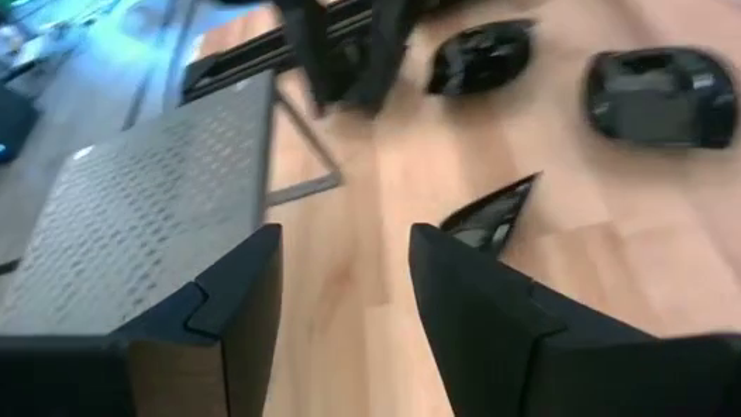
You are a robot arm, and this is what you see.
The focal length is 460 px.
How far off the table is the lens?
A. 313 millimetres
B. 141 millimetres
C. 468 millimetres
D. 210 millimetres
A.
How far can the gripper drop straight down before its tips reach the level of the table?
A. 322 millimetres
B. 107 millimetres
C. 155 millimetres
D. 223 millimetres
D.
